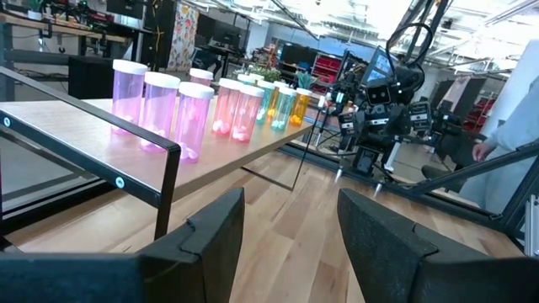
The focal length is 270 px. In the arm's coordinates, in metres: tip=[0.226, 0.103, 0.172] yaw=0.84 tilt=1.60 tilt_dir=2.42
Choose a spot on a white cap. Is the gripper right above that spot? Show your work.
White cap: at (126, 66)
Going straight down, the gripper lands: below the image
Gap right in the image ≈ -0.141 m
Gap up in the image ≈ 0.141 m
Image right, in the arm's axes = (cos(yaw), sin(yaw)) = (cos(0.84), sin(0.84)) = (0.667, 0.745)
Image up, in the arm's axes = (-sin(yaw), cos(yaw)) = (-0.745, 0.667)
Move = gap right × image right + gap up × image up = -0.141 × (0.667, 0.745) + 0.141 × (-0.745, 0.667) = (-0.199, -0.011) m
Goal = tip + move = (0.226, 0.103) + (-0.199, -0.011) = (0.027, 0.092) m
Length of the move = √((-0.199)² + (-0.011)²) = 0.199 m
Lined up (within 0.02 m)? 0.199 ≥ 0.02, so no
